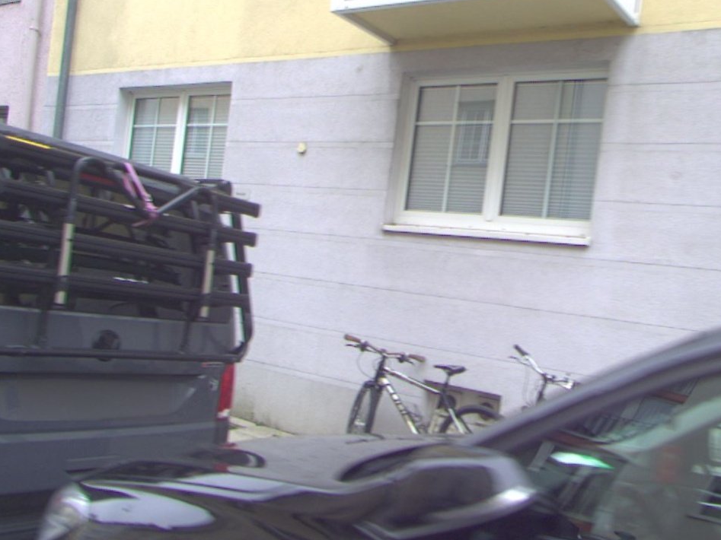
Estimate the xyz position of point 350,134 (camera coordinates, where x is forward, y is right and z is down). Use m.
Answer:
(6.77, -0.06, -1.15)

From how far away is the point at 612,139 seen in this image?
17.0 ft

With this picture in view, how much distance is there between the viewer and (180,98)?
851 centimetres

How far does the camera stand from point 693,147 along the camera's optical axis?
15.7ft

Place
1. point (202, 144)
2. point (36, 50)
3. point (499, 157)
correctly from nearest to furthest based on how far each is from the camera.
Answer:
1. point (499, 157)
2. point (202, 144)
3. point (36, 50)

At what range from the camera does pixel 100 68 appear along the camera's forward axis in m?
9.33

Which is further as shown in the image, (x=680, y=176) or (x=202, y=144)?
(x=202, y=144)

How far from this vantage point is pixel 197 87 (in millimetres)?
8401

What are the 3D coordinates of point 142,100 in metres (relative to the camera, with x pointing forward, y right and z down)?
(9.22, -2.42, -1.86)

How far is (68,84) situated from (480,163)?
18.8 feet

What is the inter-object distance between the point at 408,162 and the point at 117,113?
4091 mm

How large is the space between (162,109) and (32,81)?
2297 millimetres

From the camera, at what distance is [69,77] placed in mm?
9629

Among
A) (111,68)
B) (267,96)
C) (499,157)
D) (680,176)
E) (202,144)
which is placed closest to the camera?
(680,176)

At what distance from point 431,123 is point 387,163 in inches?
19.3

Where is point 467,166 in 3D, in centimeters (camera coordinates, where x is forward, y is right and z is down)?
(618, 89, -82)

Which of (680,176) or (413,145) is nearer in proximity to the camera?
(680,176)

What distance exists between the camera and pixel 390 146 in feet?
21.2

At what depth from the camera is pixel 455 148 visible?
6.25m

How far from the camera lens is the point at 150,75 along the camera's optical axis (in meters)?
8.71

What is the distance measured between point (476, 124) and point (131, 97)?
4679 millimetres

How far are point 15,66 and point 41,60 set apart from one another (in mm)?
588

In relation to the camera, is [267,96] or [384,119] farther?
[267,96]
